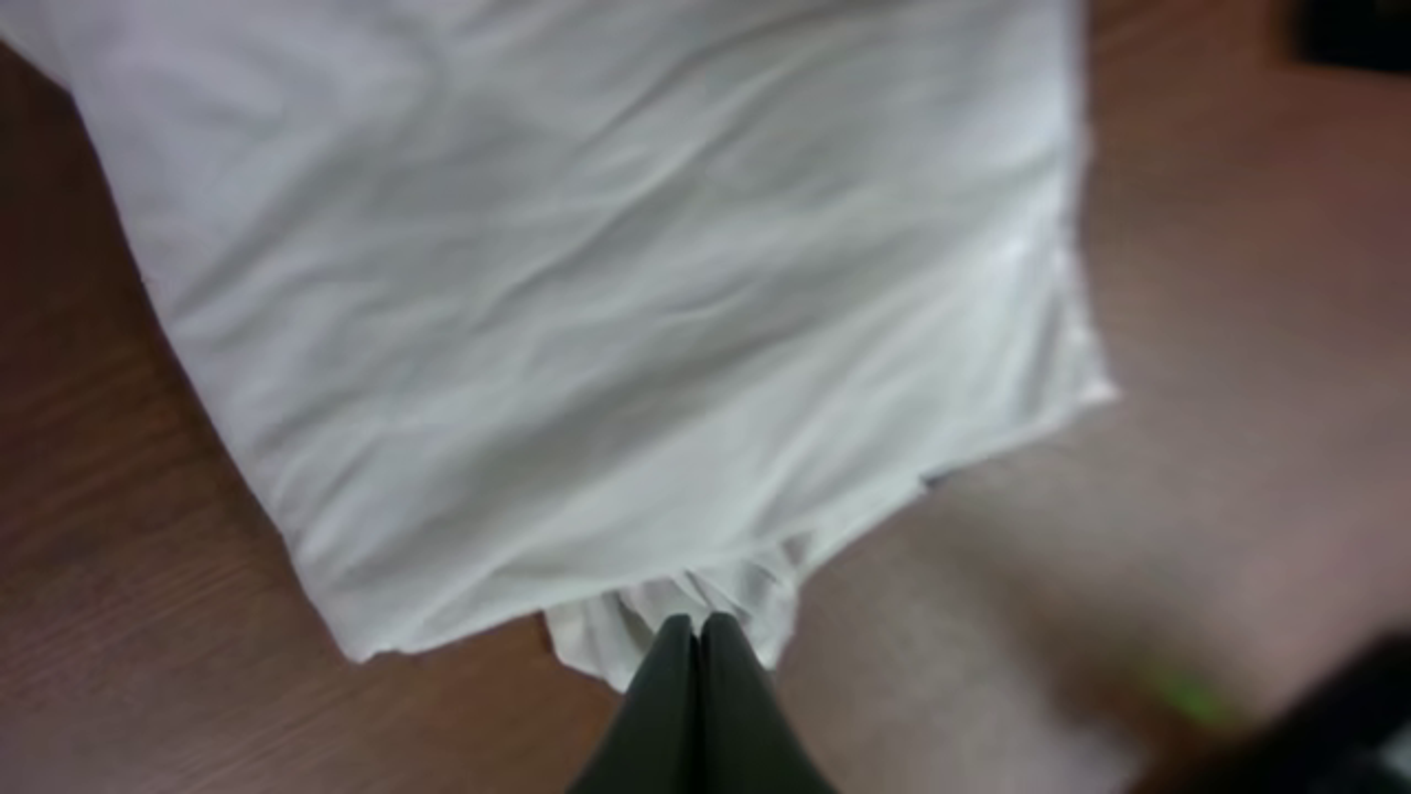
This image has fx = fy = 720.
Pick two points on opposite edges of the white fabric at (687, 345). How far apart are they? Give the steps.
Physical size ≈ 25.3 cm
Edges: (173, 345), (1094, 345)
Size in the image = 1094 - 173 = 921 px
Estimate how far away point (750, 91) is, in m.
0.183
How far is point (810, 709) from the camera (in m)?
0.239
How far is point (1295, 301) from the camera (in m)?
0.279
